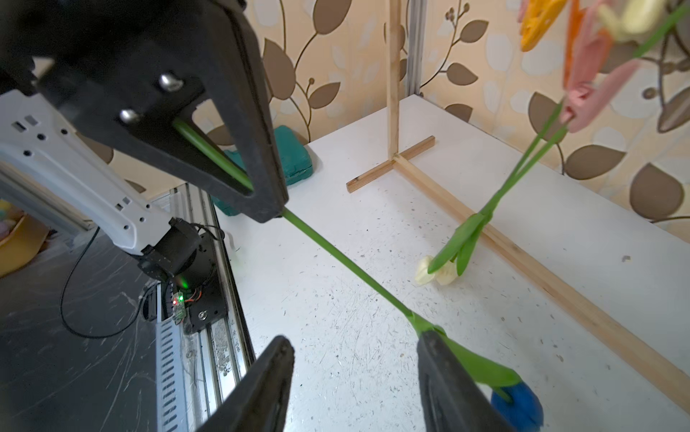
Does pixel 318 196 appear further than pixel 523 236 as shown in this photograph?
Yes

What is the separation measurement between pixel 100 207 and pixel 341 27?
2.036 ft

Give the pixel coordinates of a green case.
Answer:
(286, 156)

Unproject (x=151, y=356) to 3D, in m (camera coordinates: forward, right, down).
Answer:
(0.402, -0.332, 0.225)

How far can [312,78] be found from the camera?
0.671m

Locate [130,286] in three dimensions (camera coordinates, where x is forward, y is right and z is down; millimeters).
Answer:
(490, -448, 142)

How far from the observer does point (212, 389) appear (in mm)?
362

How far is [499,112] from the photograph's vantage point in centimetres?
60.1

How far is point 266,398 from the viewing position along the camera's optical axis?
0.068m

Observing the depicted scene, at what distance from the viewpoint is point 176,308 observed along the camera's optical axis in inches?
16.76

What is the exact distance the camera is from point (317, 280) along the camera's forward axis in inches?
17.73

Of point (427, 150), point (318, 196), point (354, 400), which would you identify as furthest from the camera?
point (427, 150)

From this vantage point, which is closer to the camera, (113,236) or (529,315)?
(113,236)

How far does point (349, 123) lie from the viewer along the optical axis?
2.698ft

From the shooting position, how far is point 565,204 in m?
0.477

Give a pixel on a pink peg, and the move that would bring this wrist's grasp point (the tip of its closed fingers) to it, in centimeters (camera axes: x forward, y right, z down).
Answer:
(586, 97), offset (7.3, 16.4, -12.5)

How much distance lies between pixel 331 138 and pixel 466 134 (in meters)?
0.379

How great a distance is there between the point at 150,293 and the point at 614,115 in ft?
2.971

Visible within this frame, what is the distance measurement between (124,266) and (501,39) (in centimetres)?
94.2
